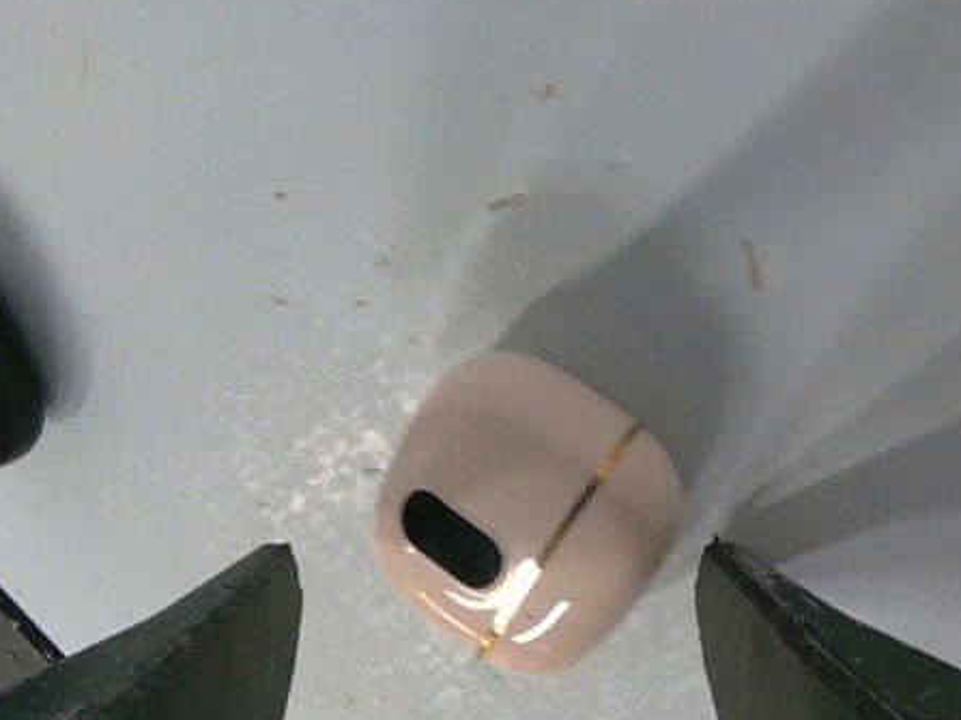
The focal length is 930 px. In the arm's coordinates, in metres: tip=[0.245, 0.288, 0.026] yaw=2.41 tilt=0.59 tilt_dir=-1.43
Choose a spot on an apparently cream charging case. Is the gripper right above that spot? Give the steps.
Apparently cream charging case: at (529, 506)
Going straight down, the gripper lands at: (498, 561)
Gap right in the picture ~ 0.009 m
Gap up in the picture ~ 0.018 m
Picture right, in the arm's axes = (cos(yaw), sin(yaw)) = (cos(2.41), sin(2.41)) = (-0.744, 0.668)
Picture up, in the arm's axes = (-sin(yaw), cos(yaw)) = (-0.668, -0.744)
Move = gap right * picture right + gap up * picture up = 0.009 * (-0.744, 0.668) + 0.018 * (-0.668, -0.744) = (-0.019, -0.007) m
Goal = tip + move = (0.245, 0.288) + (-0.019, -0.007) = (0.226, 0.281) m
Length of the move = sqrt((-0.019)**2 + (-0.007)**2) = 0.02025 m
Lined up (within 0.02 m)? 0.02025 >= 0.02, so no
